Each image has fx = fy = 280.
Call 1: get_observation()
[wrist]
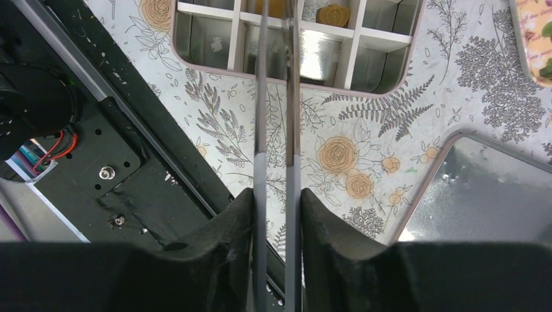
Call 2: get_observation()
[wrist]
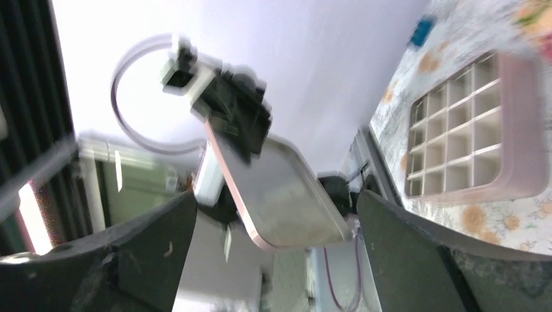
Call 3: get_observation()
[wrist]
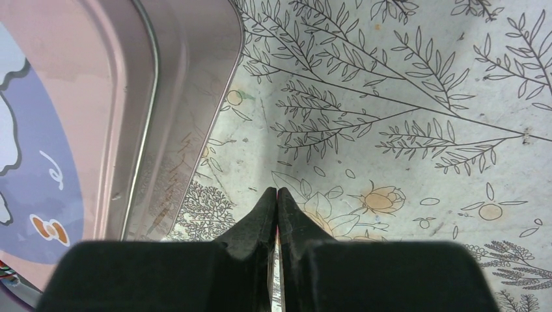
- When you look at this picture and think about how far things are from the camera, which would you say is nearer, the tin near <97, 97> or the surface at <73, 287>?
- the surface at <73, 287>
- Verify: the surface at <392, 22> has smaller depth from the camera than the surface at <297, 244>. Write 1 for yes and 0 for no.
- 0
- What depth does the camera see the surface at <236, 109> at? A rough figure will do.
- 144 mm
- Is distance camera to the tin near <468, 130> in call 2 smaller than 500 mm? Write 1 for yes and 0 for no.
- 1
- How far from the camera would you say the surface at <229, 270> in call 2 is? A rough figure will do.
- 2112 mm
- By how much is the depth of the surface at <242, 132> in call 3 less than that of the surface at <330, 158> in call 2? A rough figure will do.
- 835 mm
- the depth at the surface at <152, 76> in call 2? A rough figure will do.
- 810 mm
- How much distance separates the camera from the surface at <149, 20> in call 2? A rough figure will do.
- 733 mm
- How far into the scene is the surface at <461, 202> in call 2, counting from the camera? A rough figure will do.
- 385 mm
